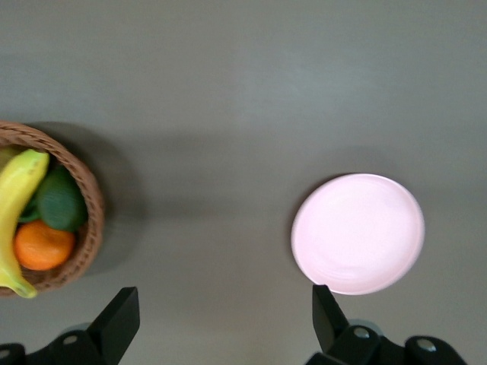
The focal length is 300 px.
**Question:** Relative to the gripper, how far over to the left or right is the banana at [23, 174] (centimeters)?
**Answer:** left: 25.9 cm

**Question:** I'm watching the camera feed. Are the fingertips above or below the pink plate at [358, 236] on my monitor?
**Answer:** below

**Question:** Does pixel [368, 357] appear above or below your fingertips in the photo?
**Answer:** below

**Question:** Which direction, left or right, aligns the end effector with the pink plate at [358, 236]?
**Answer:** right

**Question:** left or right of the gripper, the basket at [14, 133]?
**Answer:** left

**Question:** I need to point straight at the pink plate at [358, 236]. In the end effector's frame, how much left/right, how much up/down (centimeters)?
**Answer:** right: 19.1 cm / down: 5.7 cm

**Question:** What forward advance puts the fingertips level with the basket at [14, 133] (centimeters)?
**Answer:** 21.7 cm

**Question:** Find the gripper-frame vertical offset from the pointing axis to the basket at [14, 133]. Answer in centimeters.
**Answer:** up: 9.9 cm

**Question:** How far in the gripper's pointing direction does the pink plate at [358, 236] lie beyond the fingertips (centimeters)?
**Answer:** 29.2 cm

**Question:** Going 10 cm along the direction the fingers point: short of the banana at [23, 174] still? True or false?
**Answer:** true

